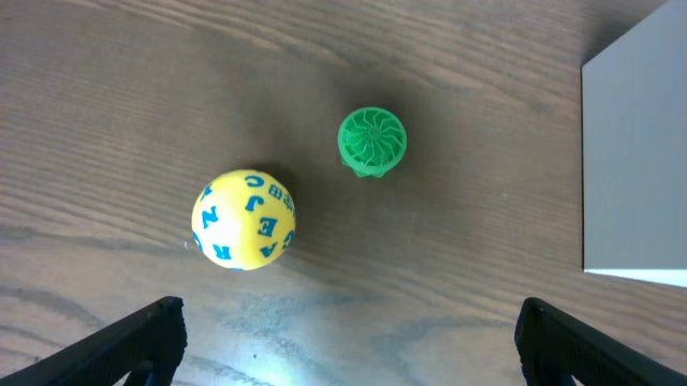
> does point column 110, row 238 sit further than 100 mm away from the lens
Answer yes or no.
yes
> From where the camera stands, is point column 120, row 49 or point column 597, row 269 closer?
point column 597, row 269
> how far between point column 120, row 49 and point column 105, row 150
89 mm
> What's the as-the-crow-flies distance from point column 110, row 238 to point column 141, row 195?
38 mm
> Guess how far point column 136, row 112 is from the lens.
277 mm
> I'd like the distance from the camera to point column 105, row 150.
269 mm
